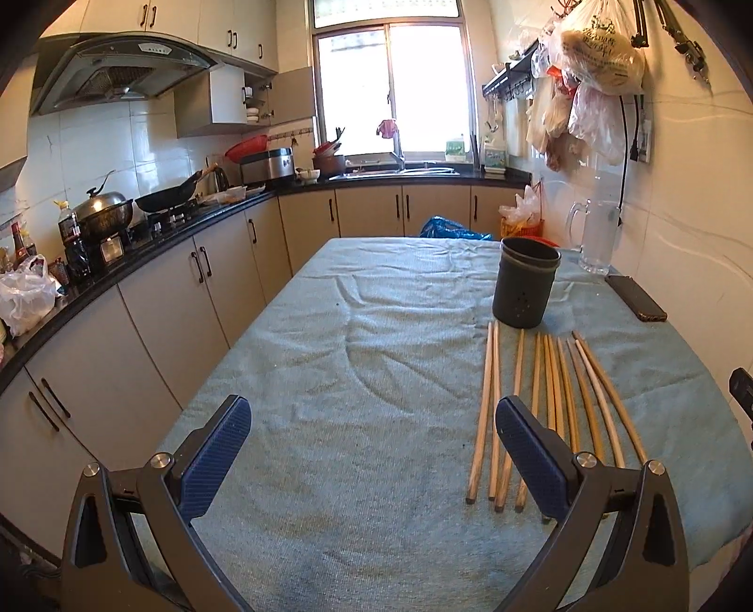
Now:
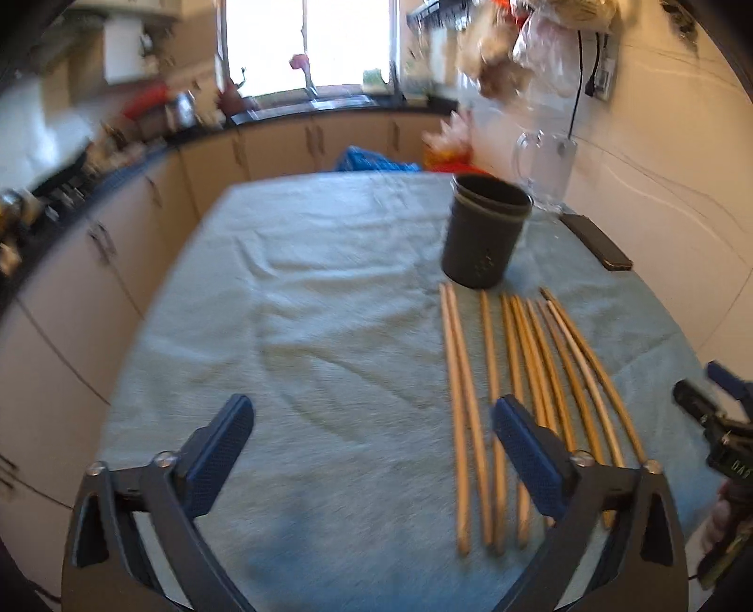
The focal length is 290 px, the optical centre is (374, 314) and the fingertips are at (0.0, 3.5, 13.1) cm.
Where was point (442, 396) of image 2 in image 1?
[476, 392]
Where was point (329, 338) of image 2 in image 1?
[400, 347]
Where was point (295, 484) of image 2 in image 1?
[356, 431]
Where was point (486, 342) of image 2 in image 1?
[517, 364]
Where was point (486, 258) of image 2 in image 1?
[523, 301]
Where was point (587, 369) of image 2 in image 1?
[600, 391]
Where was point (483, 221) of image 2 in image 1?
[521, 273]
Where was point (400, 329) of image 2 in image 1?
[453, 348]
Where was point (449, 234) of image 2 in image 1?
[497, 284]
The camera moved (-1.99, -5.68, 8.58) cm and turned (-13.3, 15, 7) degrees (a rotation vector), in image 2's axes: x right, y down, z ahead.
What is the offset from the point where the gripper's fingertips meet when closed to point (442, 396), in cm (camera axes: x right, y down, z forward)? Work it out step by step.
Same point in image 1: (476, 392)
Lens distortion: small
Without the rotation = (476, 392) rotated by (13.3, -15, -7) degrees = (398, 313)
Shift in y = 313 − 396 = -83 px
Pixels from centre = 313 − 314 = -1 px
Depth = (focal length × move down − pixels from centre × move ahead) ÷ shift = (290 × (-5.68) − (-1) × 8.58) ÷ (-83) = (-1647.2 − (-8.58)) ÷ (-83) = -1638.62 ÷ (-83) = 19.7 cm
Right of the camera ≈ 4.9 cm
Down from the camera ≈ 5.9 cm
From the fingertips = (right, down, depth) − fingertips = (4.9, 5.9, 19.7) − (0.0, 3.5, 13.1) = (4.9, 2.4, 6.6) cm
Is that point where the fingertips would close? no
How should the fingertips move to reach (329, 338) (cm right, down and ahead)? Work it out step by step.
Same point in image 1: (400, 347)
Lens distortion: small
Without the rotation = (400, 347) rotated by (13.3, -15, -7) degrees = (323, 280)
Shift in y = 280 − 338 = -58 px
Pixels from centre = 280 − 314 = -34 px
Depth = (focal length × move down − pixels from centre × move ahead) ÷ shift = (290 × (-5.68) − (-34) × 8.58) ÷ (-58) = (-1647.2 − (-291.72)) ÷ (-58) = -1355.48 ÷ (-58) = 23.4 cm
Right of the camera = (x − centre x) × depth ÷ focal length = (329 − 374) × 23.4 ÷ 290 = -3.6 cm
Down from the camera = (y − centre y) × depth ÷ focal length = (338 − 314) × 23.4 ÷ 290 = 1.9 cm
From the fingertips = (right, down, depth) − fingertips = (-3.6, 1.9, 23.4) − (0.0, 3.5, 13.1) = (-3.6, -1.6, 10.3) cm
Is that point where the fingertips would close? no
